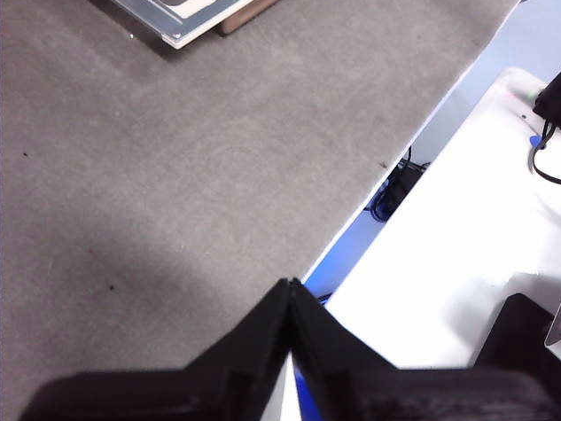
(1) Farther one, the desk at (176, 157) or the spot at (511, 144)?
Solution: spot at (511, 144)
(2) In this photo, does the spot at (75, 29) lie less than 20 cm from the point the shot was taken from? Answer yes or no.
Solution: no
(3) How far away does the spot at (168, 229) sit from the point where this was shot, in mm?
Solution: 344
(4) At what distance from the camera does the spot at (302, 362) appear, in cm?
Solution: 9.9
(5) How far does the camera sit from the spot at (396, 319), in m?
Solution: 0.335
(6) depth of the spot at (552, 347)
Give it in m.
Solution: 0.246
